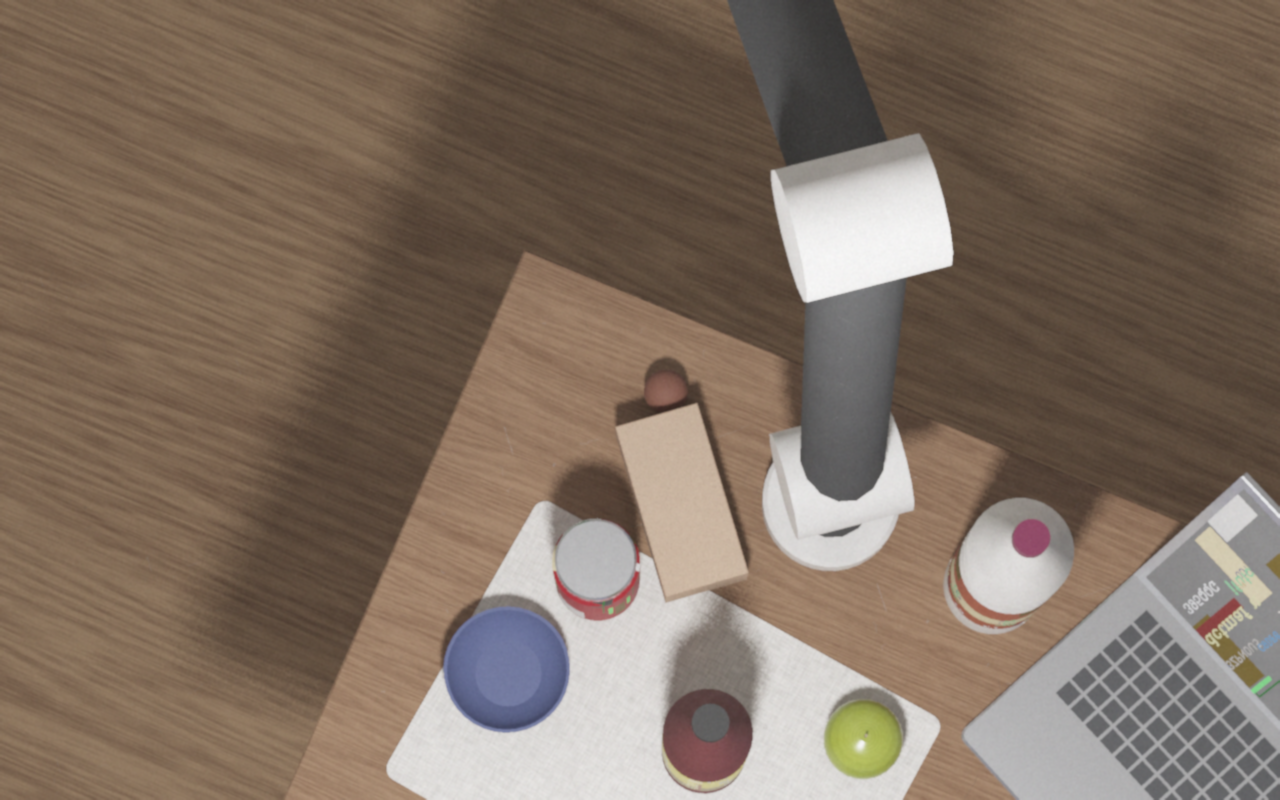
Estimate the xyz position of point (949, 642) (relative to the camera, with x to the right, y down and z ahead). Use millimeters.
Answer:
(277, 217, 3004)

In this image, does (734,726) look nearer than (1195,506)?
Yes

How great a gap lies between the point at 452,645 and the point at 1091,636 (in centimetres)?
56.9

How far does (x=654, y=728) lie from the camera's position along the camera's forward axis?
298.9 cm

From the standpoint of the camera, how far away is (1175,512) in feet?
12.52

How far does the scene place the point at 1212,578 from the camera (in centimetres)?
293.3

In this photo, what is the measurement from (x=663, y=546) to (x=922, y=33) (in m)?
1.14

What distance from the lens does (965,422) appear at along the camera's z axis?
3836 millimetres

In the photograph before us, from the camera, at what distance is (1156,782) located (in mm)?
2969

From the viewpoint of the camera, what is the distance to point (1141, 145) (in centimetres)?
389.4

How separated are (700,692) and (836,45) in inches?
26.96

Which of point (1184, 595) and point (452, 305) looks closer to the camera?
point (1184, 595)

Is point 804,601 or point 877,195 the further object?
point 804,601

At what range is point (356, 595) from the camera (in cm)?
380.0

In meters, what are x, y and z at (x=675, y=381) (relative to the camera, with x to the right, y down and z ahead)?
(0.032, -0.017, 3.010)

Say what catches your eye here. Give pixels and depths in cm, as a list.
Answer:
- jar [596, 569]: 287.8 cm
- ball [665, 391]: 300.5 cm

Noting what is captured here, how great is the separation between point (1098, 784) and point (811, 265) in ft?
2.96

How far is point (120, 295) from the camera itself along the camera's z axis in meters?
3.86
